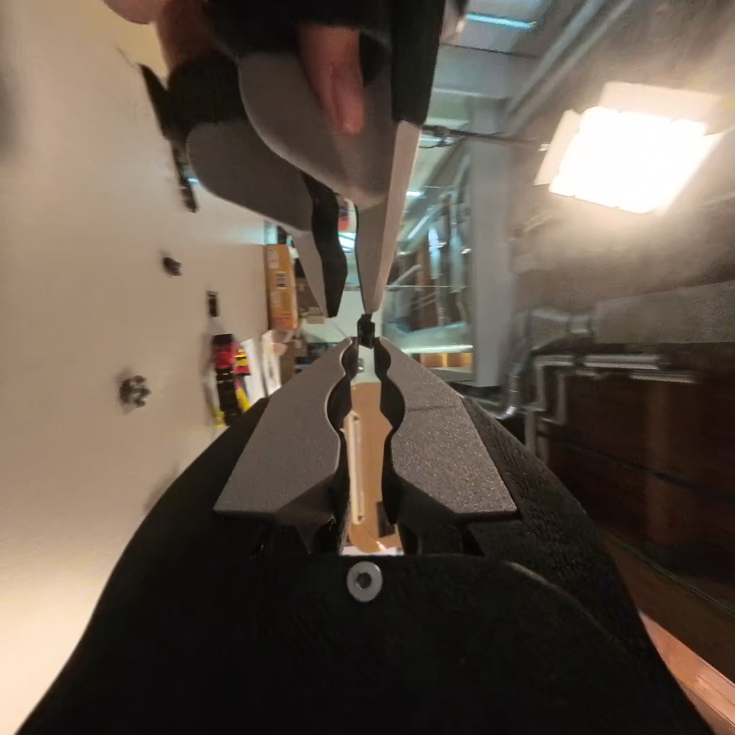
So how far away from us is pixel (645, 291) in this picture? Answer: I'd estimate 211.5 cm.
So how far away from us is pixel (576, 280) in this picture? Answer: I'd estimate 264.2 cm.
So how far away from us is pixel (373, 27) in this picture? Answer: I'd estimate 8.2 cm.
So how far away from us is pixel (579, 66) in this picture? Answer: I'd estimate 240.8 cm.
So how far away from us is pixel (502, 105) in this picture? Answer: I'd estimate 312.2 cm.
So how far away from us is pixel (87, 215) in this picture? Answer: I'd estimate 12.3 cm.
